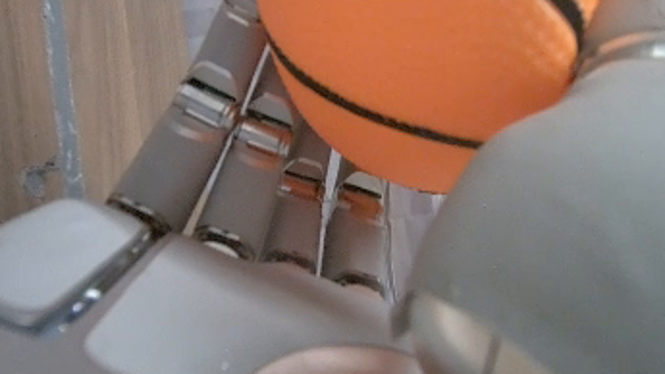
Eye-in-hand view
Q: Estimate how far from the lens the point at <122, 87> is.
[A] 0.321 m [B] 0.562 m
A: A
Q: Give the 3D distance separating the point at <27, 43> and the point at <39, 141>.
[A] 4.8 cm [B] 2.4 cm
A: A
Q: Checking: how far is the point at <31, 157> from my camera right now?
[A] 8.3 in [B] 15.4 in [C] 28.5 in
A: A
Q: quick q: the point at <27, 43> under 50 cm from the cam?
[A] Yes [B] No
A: A
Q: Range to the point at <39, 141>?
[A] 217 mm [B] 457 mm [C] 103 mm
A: A
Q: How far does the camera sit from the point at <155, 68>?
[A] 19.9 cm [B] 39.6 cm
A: B
